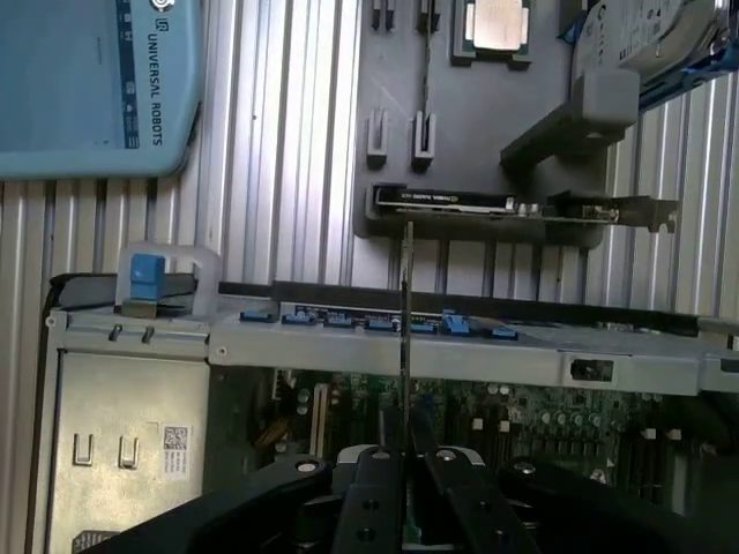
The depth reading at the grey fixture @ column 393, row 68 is 0.36 m.
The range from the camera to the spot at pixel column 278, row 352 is 0.20 m.
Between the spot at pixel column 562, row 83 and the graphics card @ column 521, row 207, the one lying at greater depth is the spot at pixel column 562, row 83.
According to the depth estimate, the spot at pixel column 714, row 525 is 0.33 m from the camera.
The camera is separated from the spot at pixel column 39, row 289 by 0.36 m.
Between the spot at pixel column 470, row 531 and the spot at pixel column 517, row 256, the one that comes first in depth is the spot at pixel column 470, row 531.
